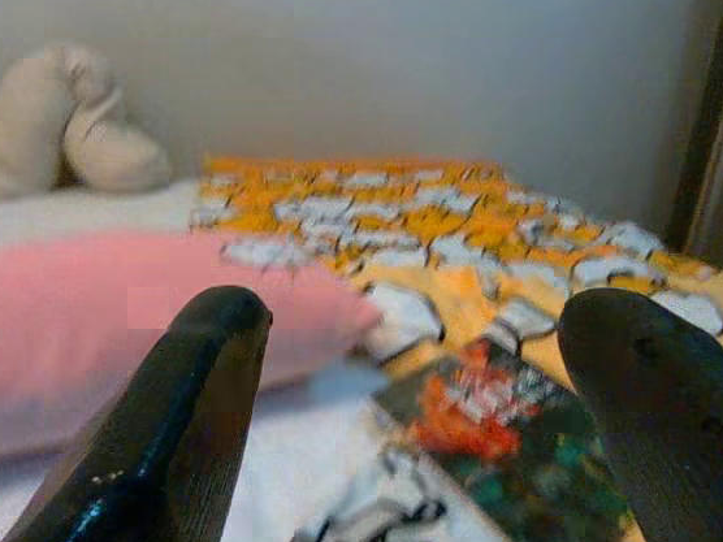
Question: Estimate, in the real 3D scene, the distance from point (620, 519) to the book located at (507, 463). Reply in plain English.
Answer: They're about 0.079 metres apart.

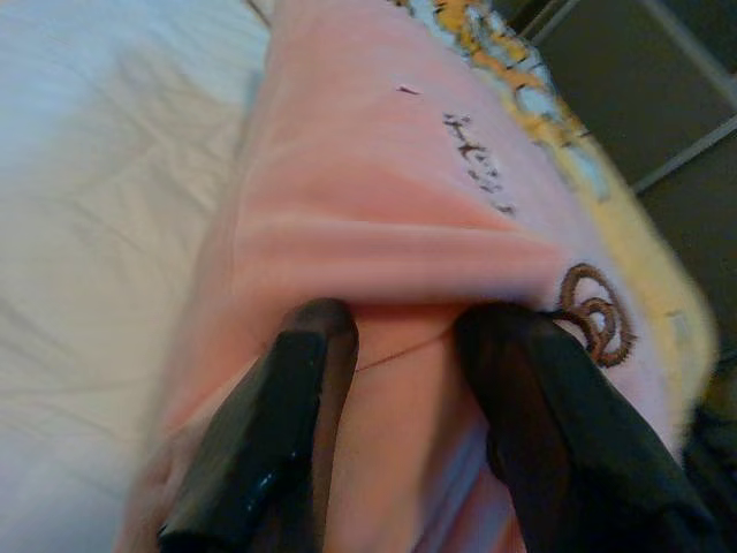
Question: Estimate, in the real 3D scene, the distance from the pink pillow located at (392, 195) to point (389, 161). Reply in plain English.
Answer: They're about 0.014 metres apart.

